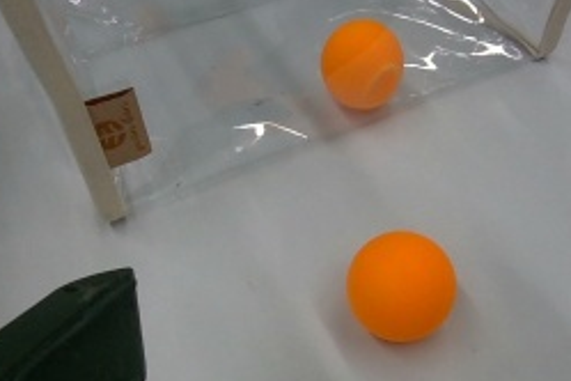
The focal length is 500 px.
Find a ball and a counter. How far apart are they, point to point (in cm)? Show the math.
Ball: at (402, 285), depth ≈ 16.7 cm
Counter: at (565, 189), depth ≈ 23.2 cm
Difference across the image ≈ 9.4 cm
Depth difference = 23.2 - 16.7 = 6.5 cm
Total distance = √(difference across the image² + depth difference²) = √(9.4² + 6.5²) = 11.4 cm
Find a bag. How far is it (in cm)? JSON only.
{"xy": [235, 86], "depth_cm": 26.5}
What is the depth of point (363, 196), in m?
0.229
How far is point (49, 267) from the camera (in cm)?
20.8
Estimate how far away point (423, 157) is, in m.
0.241
